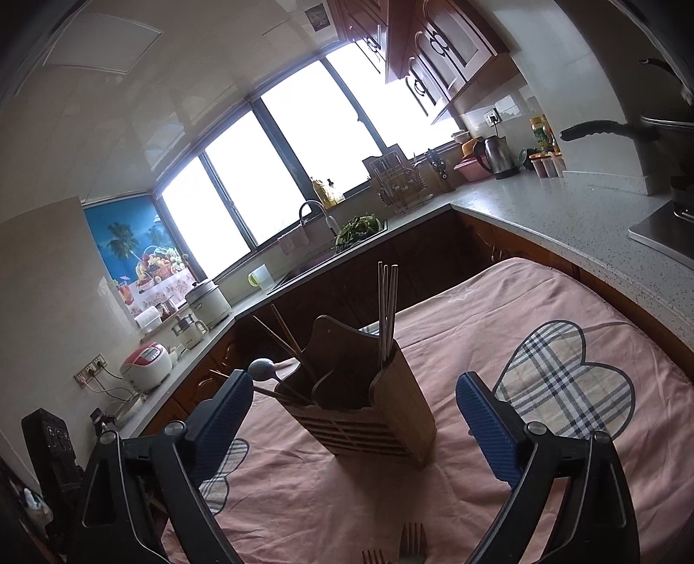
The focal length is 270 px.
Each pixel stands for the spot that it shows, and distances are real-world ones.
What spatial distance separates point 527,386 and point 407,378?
0.508 ft

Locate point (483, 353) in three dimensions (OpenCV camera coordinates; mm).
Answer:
(190, 81, 350)

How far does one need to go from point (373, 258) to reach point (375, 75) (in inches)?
60.20

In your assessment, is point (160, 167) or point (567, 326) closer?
point (567, 326)

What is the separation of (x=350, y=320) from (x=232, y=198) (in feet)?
5.005

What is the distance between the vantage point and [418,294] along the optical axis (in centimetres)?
138.4

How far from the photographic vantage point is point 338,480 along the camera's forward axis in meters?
0.283

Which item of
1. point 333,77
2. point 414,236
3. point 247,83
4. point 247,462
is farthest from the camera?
point 333,77

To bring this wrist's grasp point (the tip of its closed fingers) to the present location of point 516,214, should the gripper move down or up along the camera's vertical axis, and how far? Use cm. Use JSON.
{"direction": "up", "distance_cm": 25.5}

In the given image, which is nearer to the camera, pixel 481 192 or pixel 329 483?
pixel 329 483

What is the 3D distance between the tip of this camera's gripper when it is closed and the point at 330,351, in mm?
170

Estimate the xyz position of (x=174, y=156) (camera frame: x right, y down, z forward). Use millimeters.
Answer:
(-1623, -1282, 1775)

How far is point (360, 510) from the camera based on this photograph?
0.748 ft

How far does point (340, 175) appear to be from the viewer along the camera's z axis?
1870 millimetres

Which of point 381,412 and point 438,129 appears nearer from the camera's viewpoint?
point 381,412

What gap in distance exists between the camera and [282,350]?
1620mm

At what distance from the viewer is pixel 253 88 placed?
1.540m

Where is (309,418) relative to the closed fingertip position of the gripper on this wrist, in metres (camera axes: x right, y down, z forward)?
(-0.050, 0.103, 0.155)

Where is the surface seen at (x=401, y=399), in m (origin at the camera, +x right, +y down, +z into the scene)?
(0.047, 0.097, 0.239)

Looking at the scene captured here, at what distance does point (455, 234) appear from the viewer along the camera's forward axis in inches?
48.07

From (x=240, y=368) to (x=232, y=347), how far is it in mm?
129

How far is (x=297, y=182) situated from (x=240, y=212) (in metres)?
0.581

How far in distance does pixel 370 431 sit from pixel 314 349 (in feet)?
0.381

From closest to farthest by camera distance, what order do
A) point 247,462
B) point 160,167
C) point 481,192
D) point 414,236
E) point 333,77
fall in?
point 247,462
point 481,192
point 414,236
point 333,77
point 160,167

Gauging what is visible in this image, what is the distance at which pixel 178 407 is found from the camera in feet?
3.102

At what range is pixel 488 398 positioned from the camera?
0.286ft

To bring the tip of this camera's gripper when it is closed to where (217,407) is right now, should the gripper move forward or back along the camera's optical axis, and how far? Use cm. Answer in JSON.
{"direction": "back", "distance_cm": 4.7}
